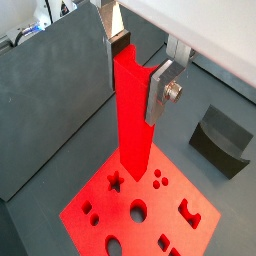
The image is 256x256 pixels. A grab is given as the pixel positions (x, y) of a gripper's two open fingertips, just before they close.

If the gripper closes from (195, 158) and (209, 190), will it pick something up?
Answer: No

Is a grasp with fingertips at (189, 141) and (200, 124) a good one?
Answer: No

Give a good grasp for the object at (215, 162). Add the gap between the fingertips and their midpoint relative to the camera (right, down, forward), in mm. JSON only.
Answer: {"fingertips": [[226, 148], [241, 180]], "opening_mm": 60, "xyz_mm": [248, 60, 354]}

